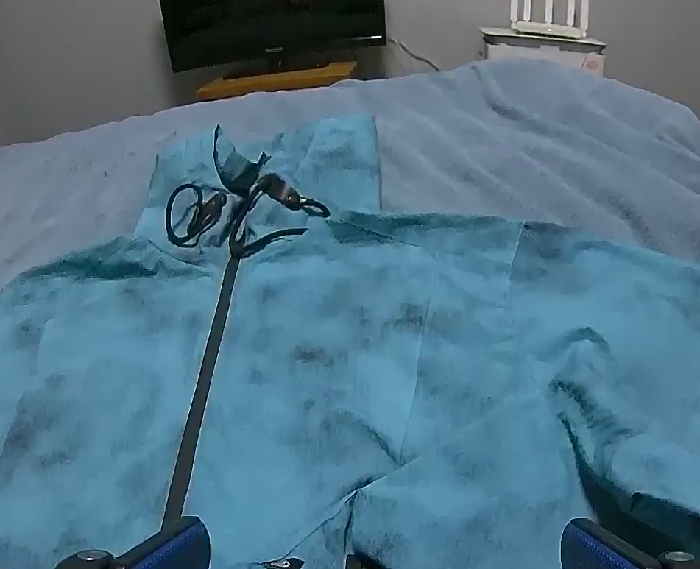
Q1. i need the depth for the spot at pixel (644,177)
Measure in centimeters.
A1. Estimated at 62.0 cm.

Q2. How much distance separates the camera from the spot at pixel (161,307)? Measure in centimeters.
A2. About 53.3 cm from the camera.

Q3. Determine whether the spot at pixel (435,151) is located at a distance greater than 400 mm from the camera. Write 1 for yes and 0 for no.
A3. 1

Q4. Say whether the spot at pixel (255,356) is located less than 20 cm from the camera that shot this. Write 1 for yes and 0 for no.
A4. 0

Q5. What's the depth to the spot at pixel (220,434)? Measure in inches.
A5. Roughly 14.9 in.

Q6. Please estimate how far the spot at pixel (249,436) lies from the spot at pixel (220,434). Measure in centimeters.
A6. Just about 2.3 cm.

